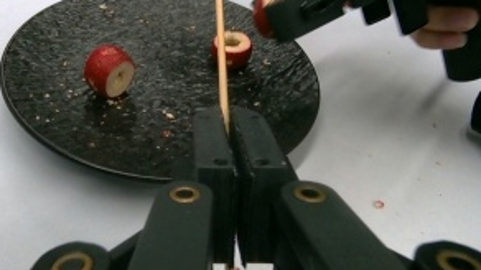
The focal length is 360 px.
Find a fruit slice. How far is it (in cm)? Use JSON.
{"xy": [111, 66], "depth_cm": 20.7}
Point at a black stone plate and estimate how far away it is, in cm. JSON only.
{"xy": [124, 135], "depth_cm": 20.0}
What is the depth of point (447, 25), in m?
0.210
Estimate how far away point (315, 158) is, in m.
0.225
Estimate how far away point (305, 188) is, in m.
0.070
